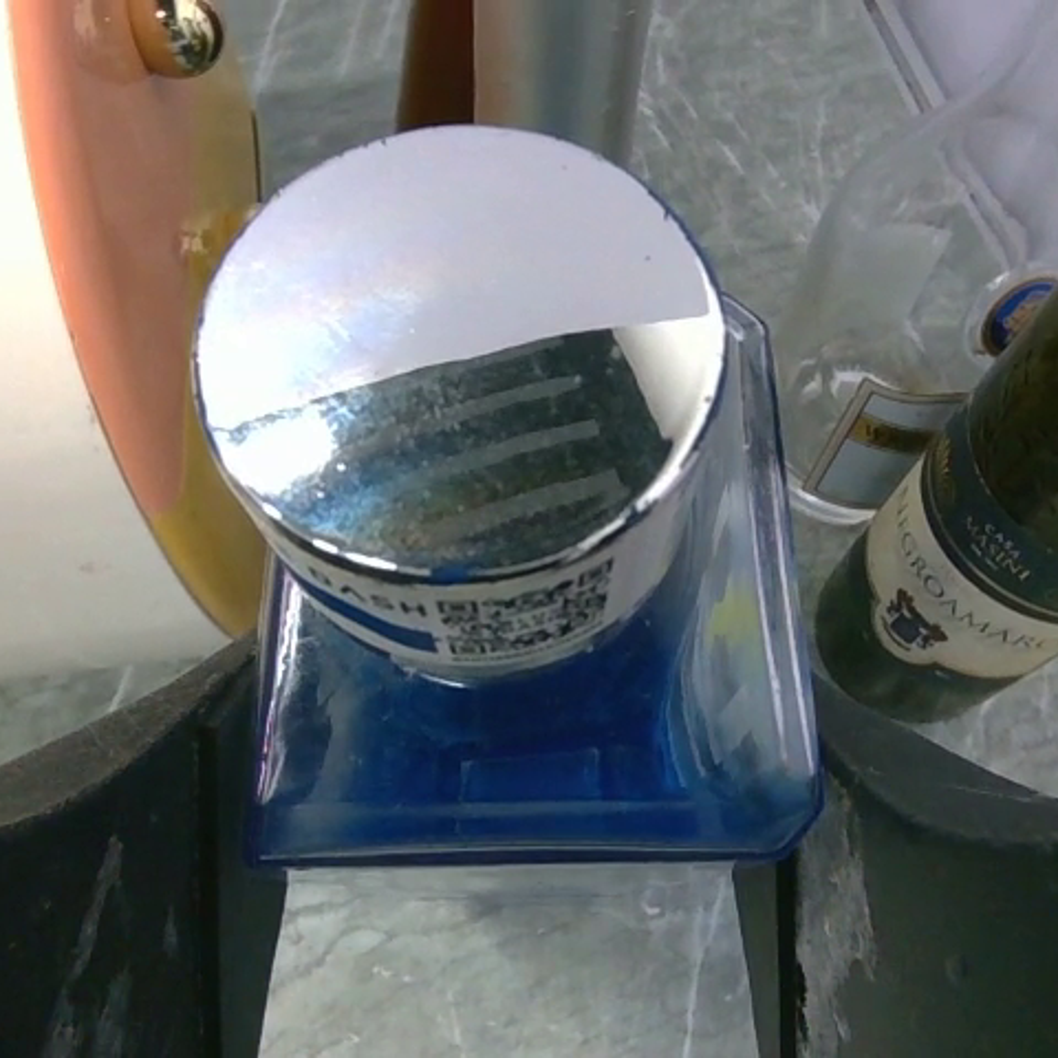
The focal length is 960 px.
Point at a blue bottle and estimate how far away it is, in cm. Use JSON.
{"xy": [552, 739], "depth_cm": 9.5}
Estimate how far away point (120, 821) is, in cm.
7.9
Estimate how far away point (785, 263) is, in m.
0.472
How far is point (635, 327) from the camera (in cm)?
7.5
